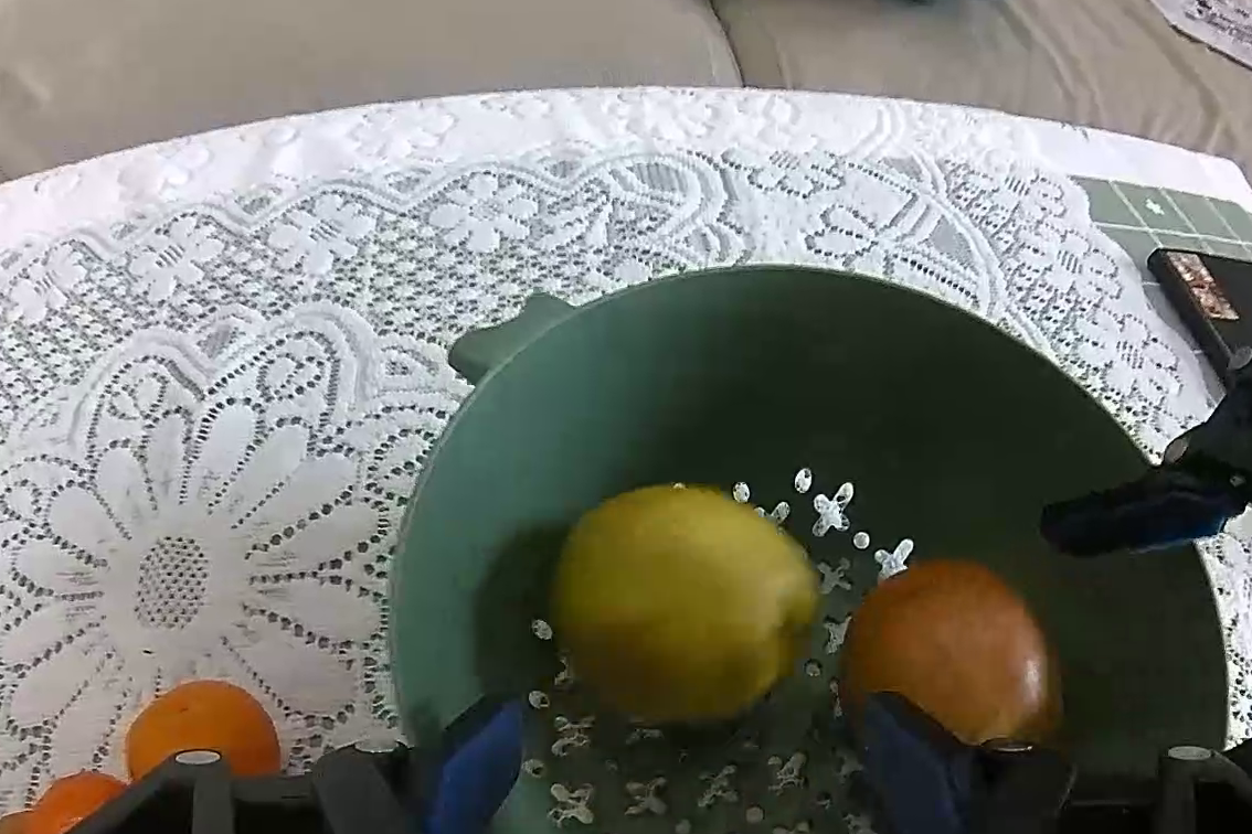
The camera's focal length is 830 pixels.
If the black phone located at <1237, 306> drifted to the right in the image and the yellow-green fruit located at <685, 605> didn't move, would the two get closer horizontally?
No.
Would panning the wrist camera slightly left bring the black phone nearer the image centre?
No.
Reading the image from its top edge downward, does the black phone come before the yellow-green fruit located at <685, 605>?
Yes.
Scanning the photo bottom row first and moving up, which gets encountered earlier, the black phone or the yellow-green fruit located at <685, 605>?
The yellow-green fruit.
